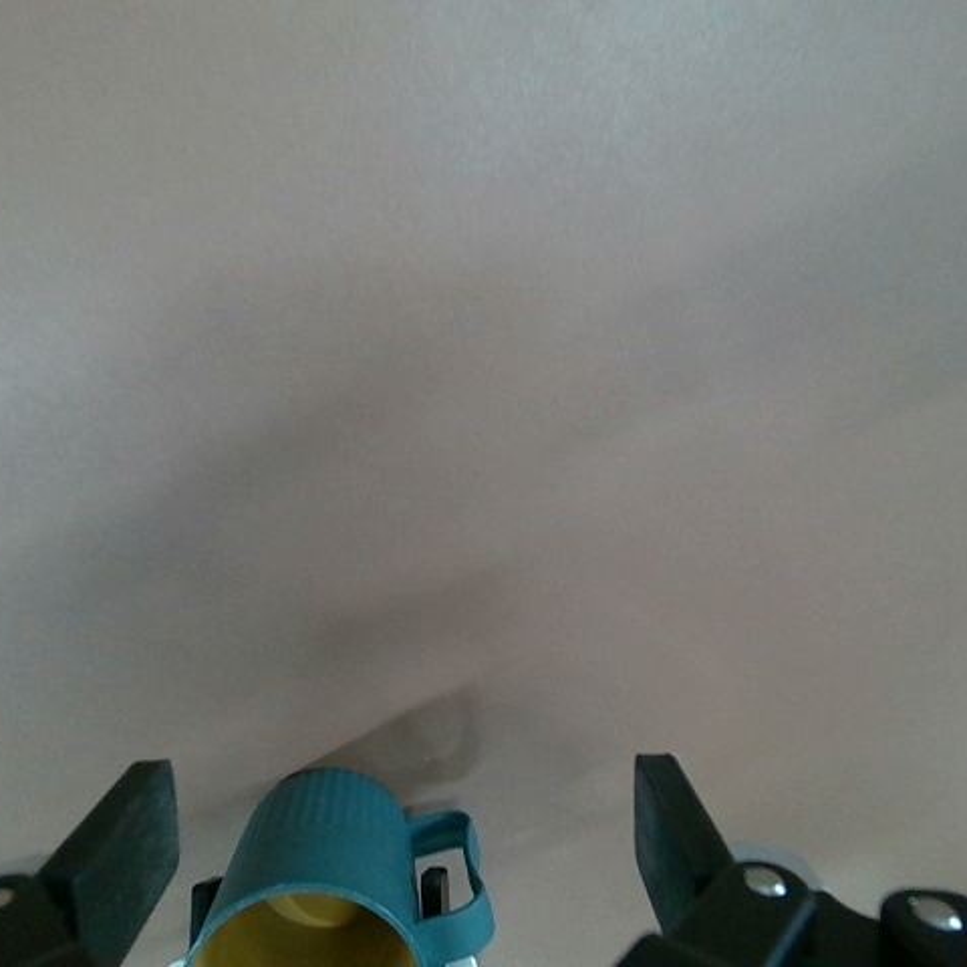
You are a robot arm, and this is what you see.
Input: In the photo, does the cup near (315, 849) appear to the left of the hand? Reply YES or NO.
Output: YES
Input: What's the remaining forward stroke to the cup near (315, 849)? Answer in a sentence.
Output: Moving straight along its axis, the tool tip reaches the level of the cup near (315, 849) after 9.8 centimetres.
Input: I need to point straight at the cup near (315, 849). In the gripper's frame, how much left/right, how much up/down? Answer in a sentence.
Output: The alignment correction needed for the cup near (315, 849) in the tool frame is 3.8 centimetres left and 7.8 centimetres down.
